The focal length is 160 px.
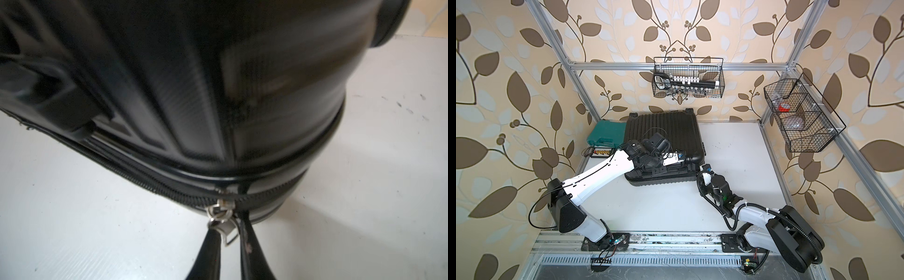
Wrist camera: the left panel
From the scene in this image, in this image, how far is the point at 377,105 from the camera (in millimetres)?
234

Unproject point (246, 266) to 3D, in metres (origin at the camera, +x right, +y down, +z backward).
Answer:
(0.009, 0.048, -0.063)

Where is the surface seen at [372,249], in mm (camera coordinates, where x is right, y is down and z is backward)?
(133, 94, -141)

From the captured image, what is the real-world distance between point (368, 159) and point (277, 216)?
0.130 metres

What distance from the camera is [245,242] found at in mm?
73

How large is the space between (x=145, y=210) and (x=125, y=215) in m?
0.025

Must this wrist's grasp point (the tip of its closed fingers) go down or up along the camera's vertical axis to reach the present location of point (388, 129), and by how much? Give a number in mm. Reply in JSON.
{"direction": "up", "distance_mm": 62}

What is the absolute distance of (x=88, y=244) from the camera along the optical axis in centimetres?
17.5

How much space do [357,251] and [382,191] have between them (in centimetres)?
6.8

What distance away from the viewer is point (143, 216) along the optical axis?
7.28 inches

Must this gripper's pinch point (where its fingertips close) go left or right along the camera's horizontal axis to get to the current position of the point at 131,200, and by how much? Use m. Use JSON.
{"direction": "left", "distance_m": 0.124}

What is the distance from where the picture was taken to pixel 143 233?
0.174 m

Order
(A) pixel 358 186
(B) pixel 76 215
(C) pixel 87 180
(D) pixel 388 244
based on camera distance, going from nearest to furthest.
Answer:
1. (D) pixel 388 244
2. (A) pixel 358 186
3. (B) pixel 76 215
4. (C) pixel 87 180

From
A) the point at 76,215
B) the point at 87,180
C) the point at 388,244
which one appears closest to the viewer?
the point at 388,244

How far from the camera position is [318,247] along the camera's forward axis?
147 mm

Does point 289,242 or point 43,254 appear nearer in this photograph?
point 289,242

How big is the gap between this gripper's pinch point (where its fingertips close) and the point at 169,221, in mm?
114

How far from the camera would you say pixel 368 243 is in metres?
0.144

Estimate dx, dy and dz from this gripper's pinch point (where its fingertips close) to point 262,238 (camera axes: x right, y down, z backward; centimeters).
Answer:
(3.2, 4.3, -6.3)

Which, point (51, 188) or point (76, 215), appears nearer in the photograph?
point (76, 215)

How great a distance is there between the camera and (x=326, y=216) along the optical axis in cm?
16.1

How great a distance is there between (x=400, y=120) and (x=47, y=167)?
1.721 ft

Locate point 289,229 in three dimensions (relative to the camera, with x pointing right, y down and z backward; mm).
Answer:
(66, 86, -159)

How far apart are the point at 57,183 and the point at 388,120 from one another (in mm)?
478

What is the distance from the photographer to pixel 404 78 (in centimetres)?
26.1

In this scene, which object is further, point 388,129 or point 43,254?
point 388,129

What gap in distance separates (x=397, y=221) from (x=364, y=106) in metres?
0.153
